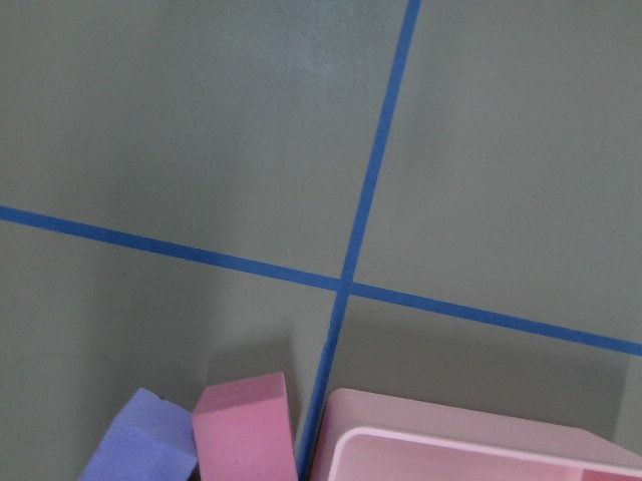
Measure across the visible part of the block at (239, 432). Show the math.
Physical span ~ 6.0 cm
Opposite edges: (196, 438), (290, 426)
Span in pixels = sqrt((290 - 196)**2 + (438 - 426)**2) = 95 px
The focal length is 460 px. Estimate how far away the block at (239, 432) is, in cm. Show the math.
Depth = focal length * physical span / span in pixels = 460 * 6.0 / 95 = 29.1 cm
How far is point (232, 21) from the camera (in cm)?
35.2
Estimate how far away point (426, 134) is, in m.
0.368
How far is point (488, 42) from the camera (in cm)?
37.3
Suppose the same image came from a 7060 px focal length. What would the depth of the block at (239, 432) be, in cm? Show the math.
Depth = focal length * physical span / span in pixels = 7060 * 6.0 / 95 = 445.9 cm
